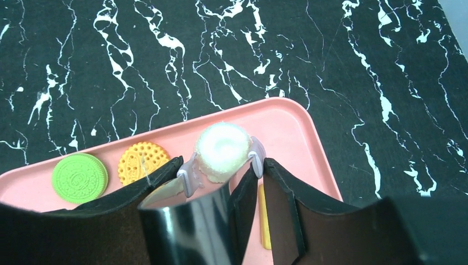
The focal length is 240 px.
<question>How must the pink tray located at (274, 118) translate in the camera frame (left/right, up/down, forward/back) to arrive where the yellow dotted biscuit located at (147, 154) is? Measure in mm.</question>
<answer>119 mm to the left, then 34 mm down, then 20 mm back</answer>
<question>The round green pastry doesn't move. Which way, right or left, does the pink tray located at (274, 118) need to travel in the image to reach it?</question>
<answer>Left</answer>
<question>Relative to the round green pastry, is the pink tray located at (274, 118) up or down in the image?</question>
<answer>Up</answer>
